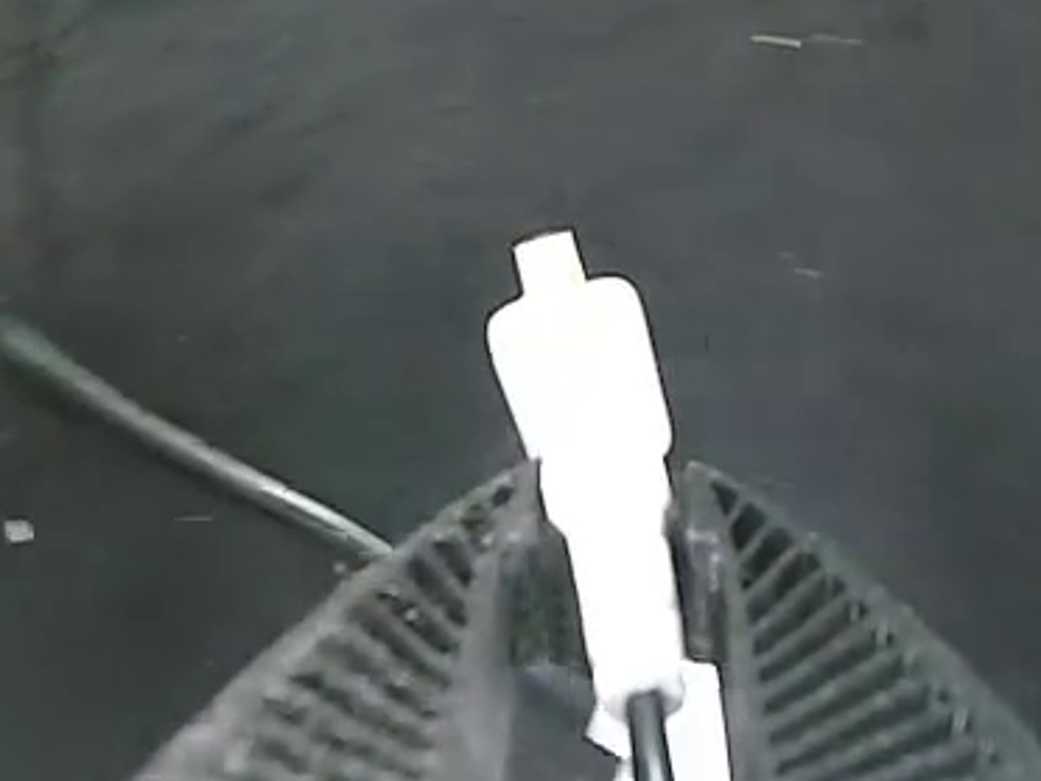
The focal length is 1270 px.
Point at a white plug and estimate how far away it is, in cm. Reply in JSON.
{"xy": [572, 351], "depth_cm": 12.1}
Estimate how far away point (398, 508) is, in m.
0.212
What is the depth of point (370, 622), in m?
0.099
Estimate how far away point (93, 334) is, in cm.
21.6
